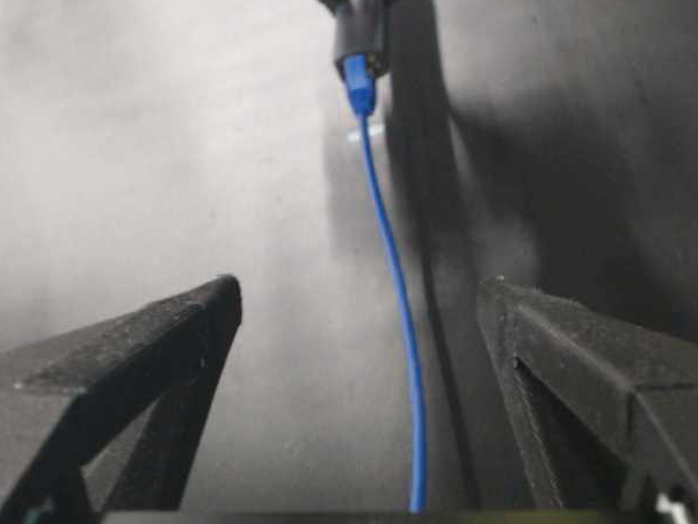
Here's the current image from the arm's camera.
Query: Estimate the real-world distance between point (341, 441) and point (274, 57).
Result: About 22.0 cm.
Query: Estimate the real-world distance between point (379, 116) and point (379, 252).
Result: About 7.8 cm.
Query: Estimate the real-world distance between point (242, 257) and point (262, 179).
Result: About 4.4 cm.
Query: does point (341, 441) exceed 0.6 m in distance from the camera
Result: No.
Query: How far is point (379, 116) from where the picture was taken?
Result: About 36.4 cm.
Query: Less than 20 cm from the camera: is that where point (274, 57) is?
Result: No.
